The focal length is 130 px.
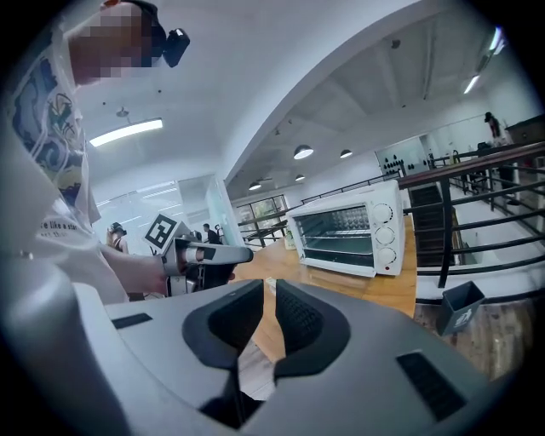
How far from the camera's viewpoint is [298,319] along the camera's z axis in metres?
0.070

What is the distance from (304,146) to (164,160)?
340.7cm

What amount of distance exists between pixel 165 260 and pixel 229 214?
10.091 ft

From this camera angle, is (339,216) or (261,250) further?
(261,250)

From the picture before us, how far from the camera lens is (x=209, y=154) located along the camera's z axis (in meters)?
2.890

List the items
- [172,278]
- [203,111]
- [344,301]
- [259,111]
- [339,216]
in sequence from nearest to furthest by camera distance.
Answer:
1. [344,301]
2. [172,278]
3. [339,216]
4. [259,111]
5. [203,111]

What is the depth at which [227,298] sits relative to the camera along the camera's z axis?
0.229ft

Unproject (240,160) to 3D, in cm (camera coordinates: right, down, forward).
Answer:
(-60.6, -111.2, 242.8)

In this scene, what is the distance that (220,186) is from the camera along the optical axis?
303.6cm

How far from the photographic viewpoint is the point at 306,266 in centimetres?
56.6

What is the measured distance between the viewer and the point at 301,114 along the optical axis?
2.905 metres

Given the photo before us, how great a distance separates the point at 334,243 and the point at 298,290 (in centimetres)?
51.7

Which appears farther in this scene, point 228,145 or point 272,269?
point 228,145

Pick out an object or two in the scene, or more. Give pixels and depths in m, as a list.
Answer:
- oven (349, 231): 0.576 m

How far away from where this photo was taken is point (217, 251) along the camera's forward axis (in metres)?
0.196

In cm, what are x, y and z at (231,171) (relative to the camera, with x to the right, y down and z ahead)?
(-90.7, -101.5, 279.1)

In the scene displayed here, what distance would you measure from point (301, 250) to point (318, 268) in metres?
0.120

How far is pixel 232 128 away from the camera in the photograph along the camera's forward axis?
87.07 inches
